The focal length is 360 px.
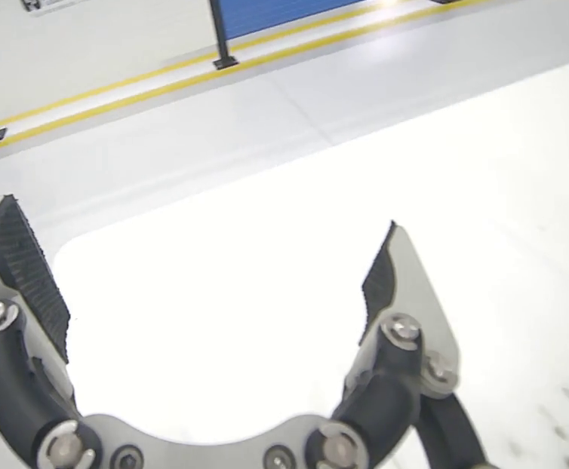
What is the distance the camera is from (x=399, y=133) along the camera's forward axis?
18.54 inches

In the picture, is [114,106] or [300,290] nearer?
[300,290]

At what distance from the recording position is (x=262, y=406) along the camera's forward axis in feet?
0.873

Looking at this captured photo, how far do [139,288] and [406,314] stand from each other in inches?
11.60

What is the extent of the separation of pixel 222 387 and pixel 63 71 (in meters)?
2.041

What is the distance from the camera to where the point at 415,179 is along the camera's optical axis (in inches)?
16.32

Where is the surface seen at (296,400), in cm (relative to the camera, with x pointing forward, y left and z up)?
(26.9, -0.8, -11.8)

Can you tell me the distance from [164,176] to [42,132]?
0.915m

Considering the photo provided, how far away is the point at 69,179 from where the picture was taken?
57.00 inches

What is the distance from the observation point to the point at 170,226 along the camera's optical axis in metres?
0.390

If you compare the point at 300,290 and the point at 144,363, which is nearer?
the point at 144,363

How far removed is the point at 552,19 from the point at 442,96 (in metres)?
0.972

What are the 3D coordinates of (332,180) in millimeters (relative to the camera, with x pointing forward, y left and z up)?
(423, -53, 61)

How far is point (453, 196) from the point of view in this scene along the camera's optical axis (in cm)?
39.4

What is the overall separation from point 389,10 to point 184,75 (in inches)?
50.23

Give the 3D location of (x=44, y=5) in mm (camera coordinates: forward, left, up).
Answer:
(1439, 1116, 1088)

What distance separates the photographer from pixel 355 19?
2.115m

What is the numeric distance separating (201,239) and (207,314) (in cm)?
9.0

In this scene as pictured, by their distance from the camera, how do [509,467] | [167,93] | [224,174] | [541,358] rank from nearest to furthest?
1. [509,467]
2. [541,358]
3. [224,174]
4. [167,93]

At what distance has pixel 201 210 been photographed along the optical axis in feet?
1.328

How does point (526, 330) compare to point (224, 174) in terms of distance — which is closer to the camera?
point (526, 330)

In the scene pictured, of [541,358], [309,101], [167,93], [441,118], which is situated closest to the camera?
[541,358]

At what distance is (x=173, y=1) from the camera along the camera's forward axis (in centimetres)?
167.8
